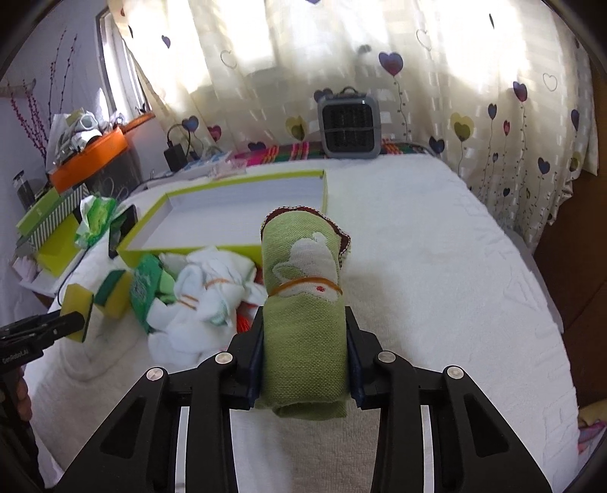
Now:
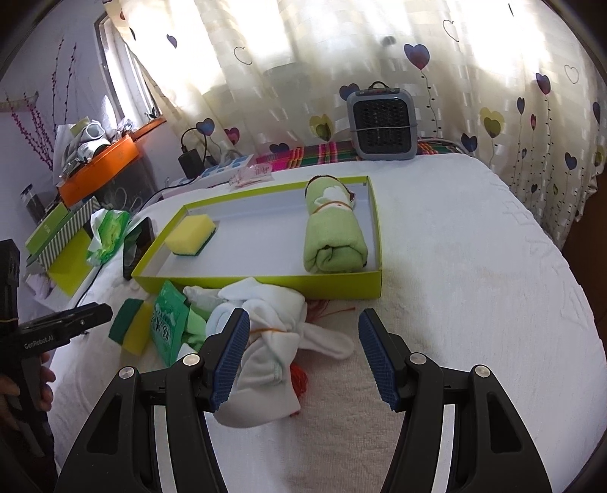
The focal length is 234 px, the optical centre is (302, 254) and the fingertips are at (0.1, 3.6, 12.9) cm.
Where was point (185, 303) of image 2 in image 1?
[160, 265]
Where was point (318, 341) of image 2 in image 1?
[258, 297]
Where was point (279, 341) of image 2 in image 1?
[226, 290]
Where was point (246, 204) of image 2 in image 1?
[220, 193]
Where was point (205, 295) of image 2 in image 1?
[176, 258]
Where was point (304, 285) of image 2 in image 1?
[255, 254]
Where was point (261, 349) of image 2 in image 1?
[212, 296]
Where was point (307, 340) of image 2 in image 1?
[251, 296]
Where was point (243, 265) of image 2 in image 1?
[211, 241]
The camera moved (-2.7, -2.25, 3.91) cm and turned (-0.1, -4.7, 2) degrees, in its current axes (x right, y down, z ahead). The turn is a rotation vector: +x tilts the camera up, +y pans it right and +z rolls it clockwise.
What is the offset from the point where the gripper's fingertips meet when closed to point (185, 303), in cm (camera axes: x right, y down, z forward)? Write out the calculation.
In image 1: (160, 265)
Lens distortion: too large to triangulate
Depth by eye ≈ 15.9 cm
Right of the camera ≈ -8.8 cm
Down from the camera ≈ 3.7 cm
From the fingertips = (right, down, depth) - fingertips = (-8.8, 3.7, 15.9) - (0.1, 3.6, 12.9) = (-8.9, 0.1, 3.0) cm
Is that point where the fingertips would close? no
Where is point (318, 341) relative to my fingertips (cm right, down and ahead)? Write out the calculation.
In image 1: (258, 297)
Lens distortion: small
With the camera's turn undone = (258, 297) rotated by (0.1, 4.7, -2) degrees = (279, 297)
Shift in y = 297 - 341 = -44 px
Pixels from centre = 297 - 254 = 43 px
Depth = (focal length * move down - pixels from centre * move ahead) / shift = (234 * (-2.25) - 43 * 3.91) / (-44) = (-526.5 - 168.13) / (-44) = -694.63 / (-44) = 15.8 cm
Right of the camera ≈ 1.1 cm
Down from the camera ≈ 6.2 cm
From the fingertips = (right, down, depth) - fingertips = (1.1, 6.2, 15.8) - (0.1, 3.6, 12.9) = (1.0, 2.6, 2.9) cm
Is that point where the fingertips would close? no
